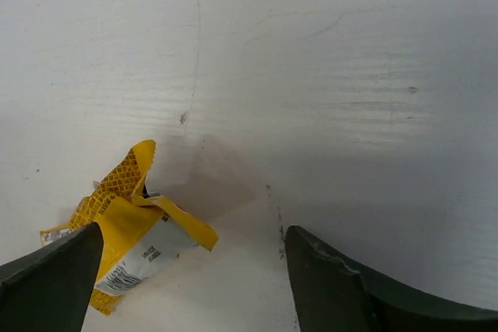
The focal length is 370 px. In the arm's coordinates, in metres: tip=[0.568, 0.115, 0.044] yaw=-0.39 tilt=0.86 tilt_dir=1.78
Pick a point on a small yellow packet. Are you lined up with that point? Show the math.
Small yellow packet: pixel (124, 230)
Where the gripper would land if lowered straight down: (193, 234)
Offset right in the picture ≈ -0.020 m
Offset up in the picture ≈ 0.004 m
Picture right, in the arm's axes = (cos(yaw), sin(yaw)) = (cos(-0.39), sin(-0.39)) = (0.925, -0.380)
Picture up, in the arm's axes = (-sin(yaw), cos(yaw)) = (0.380, 0.925)
Move = offset right × picture right + offset up × picture up = -0.020 × (0.925, -0.380) + 0.004 × (0.380, 0.925) = (-0.017, 0.011) m
Target = tip + move = (0.568, 0.115) + (-0.017, 0.011) = (0.551, 0.126) m
Length of the move = √((-0.017)² + 0.011²) = 0.02025 m
Lined up (within 0.02 m)? 0.02025 ≥ 0.02, so no
